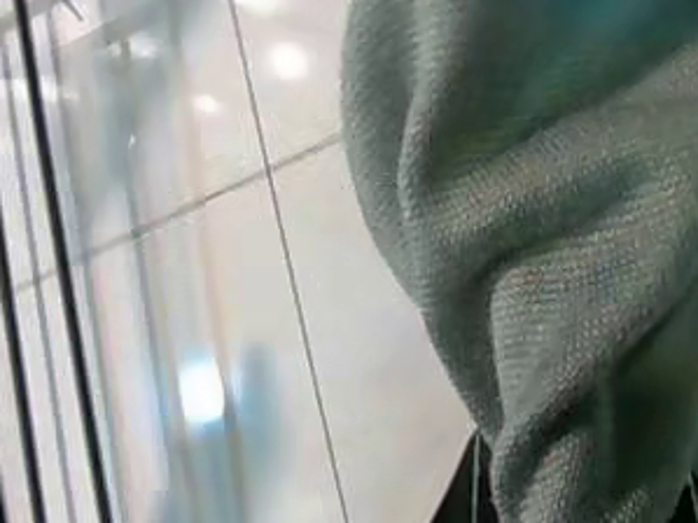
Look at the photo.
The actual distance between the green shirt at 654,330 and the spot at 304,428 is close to 0.937 meters.
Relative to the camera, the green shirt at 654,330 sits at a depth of 0.068 meters.
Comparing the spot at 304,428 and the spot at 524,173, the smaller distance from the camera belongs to the spot at 524,173.
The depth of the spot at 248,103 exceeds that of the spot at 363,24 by 0.937 meters.
